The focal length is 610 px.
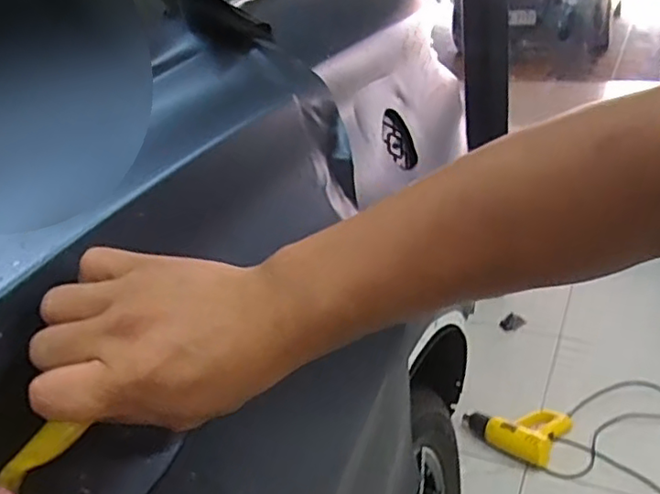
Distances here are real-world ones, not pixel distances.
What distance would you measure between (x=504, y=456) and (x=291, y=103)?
1.435 meters

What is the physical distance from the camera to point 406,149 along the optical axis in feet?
2.687

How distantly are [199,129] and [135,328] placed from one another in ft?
0.784

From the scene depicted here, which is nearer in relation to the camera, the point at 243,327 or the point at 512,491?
the point at 243,327

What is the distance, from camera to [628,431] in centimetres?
170.3

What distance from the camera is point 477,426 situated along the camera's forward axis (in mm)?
1777

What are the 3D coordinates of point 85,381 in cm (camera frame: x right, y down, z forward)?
(-10.8, 5.8, 28.6)

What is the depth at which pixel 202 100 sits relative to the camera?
50.2cm

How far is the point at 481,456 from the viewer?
1690mm

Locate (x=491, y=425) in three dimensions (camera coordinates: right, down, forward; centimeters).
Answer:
(44.6, 48.8, 169.6)

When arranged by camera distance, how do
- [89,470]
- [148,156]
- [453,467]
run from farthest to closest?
[453,467] → [148,156] → [89,470]

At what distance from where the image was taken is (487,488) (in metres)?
1.591

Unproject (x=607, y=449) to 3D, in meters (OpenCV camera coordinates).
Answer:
(0.757, 0.548, 1.657)

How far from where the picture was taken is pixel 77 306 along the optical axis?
0.311 m

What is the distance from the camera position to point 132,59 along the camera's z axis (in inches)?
18.77

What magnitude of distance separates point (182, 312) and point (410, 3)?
1.060 m

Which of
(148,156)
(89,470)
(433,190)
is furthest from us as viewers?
(148,156)

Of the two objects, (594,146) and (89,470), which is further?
(89,470)

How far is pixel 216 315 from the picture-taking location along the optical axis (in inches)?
12.23

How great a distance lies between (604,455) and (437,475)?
80.0 cm

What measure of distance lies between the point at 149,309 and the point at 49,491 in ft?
0.355

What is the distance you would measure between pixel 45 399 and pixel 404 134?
0.632 m
